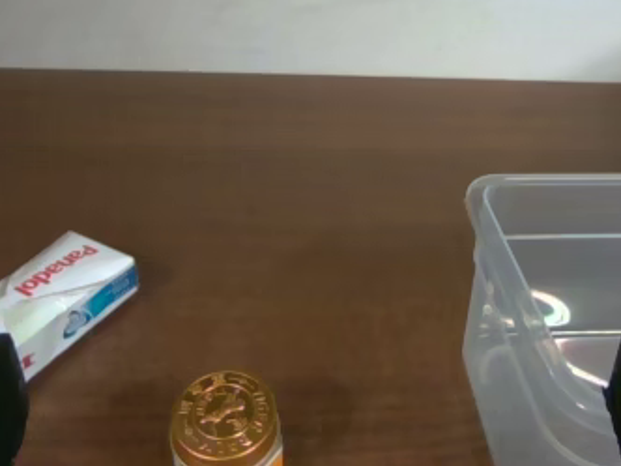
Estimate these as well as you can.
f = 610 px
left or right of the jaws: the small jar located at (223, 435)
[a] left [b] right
a
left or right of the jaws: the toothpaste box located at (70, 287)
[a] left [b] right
a
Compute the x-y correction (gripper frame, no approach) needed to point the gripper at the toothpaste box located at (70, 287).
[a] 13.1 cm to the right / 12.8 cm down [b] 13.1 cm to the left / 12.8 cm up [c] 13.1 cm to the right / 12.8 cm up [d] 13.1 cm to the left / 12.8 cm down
d
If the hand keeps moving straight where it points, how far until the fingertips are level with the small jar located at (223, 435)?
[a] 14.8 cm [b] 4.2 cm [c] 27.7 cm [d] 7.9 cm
d
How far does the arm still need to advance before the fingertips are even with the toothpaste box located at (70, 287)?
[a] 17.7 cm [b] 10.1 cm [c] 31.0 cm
a
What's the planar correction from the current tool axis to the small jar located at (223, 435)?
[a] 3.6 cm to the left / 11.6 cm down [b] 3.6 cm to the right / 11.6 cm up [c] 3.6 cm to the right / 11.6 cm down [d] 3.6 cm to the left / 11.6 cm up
a
